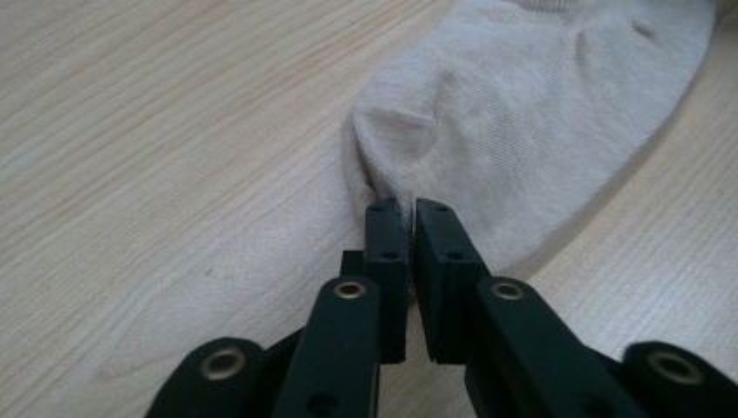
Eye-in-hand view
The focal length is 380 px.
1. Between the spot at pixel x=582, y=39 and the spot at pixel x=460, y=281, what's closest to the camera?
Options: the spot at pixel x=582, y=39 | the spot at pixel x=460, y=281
the spot at pixel x=460, y=281
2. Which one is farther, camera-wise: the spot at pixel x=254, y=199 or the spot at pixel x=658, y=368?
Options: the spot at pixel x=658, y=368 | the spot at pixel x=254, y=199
the spot at pixel x=254, y=199
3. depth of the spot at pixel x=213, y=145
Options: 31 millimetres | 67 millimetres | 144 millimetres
144 millimetres
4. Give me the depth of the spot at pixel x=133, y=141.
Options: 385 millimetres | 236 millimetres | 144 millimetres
144 millimetres
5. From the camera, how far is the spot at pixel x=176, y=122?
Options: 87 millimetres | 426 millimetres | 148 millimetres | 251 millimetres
148 millimetres
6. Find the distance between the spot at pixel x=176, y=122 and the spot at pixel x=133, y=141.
17 millimetres
